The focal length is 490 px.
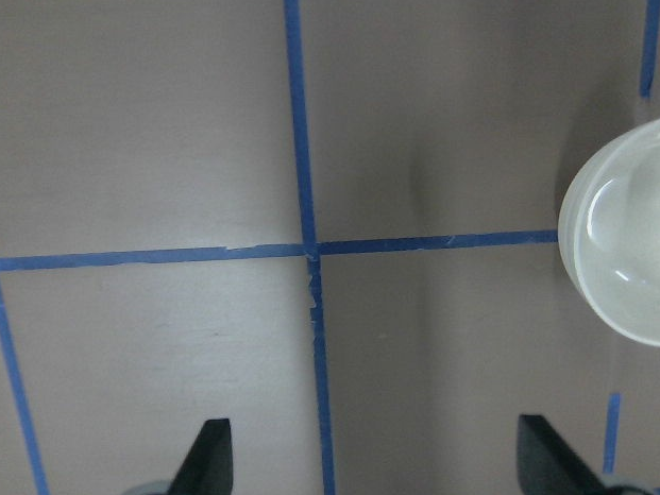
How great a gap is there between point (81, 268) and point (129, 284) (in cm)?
3.6

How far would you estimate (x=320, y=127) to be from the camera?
346mm

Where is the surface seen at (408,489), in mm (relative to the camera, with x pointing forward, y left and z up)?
(418, -67, -206)

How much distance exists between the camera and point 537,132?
0.351 m

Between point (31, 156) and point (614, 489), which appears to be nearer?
point (614, 489)

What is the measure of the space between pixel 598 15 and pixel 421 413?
32.0 centimetres

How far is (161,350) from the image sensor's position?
1.255ft

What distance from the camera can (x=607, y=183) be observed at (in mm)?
356

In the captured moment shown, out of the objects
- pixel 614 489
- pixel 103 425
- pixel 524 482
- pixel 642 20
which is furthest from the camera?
pixel 103 425

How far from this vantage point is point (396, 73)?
1.113 feet

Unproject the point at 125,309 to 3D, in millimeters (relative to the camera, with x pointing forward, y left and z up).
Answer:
(374, 155, -47)

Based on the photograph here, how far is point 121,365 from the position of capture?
1.263ft

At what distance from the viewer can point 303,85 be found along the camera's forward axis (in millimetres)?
339

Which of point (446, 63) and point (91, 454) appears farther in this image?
point (91, 454)

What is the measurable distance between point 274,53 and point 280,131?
0.167 feet

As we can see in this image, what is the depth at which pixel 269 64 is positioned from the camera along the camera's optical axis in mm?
336

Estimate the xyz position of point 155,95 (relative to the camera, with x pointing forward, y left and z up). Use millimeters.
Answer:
(339, 119, 104)

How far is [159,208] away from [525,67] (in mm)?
276

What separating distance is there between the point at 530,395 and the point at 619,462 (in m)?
0.107

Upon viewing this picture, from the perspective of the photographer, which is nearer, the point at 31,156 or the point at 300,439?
the point at 31,156

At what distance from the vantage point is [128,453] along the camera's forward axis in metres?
0.403

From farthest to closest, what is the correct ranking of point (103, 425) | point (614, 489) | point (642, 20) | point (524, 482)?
point (103, 425), point (642, 20), point (524, 482), point (614, 489)

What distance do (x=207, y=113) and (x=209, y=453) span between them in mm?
267
